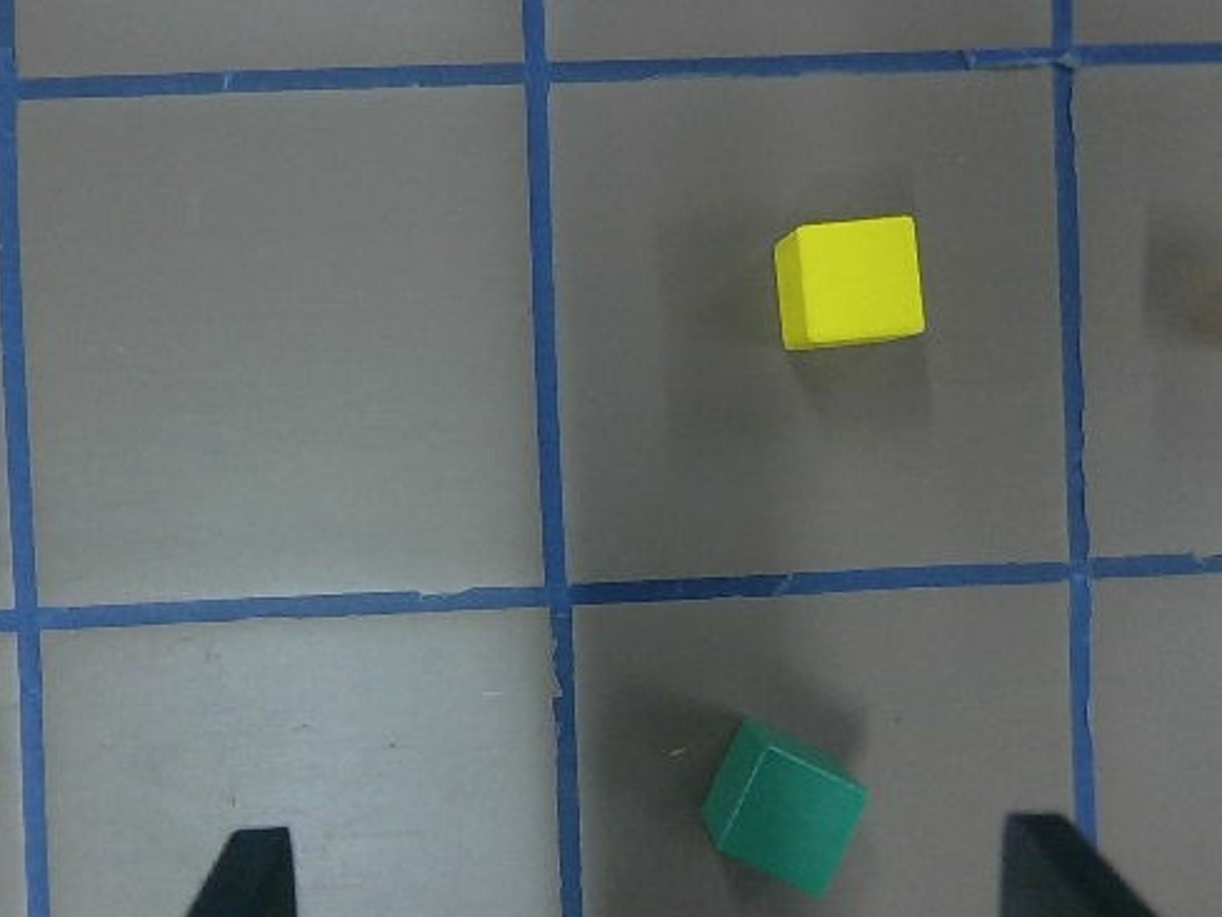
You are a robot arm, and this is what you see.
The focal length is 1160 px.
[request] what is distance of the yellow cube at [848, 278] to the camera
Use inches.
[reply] 19.0 in.
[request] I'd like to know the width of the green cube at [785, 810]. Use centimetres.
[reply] 6.5 cm.
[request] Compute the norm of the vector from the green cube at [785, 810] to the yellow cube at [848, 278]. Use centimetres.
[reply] 22.2 cm.
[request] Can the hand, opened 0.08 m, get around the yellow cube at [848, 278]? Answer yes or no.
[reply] Yes.
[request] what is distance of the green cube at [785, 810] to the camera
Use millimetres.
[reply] 480 mm.
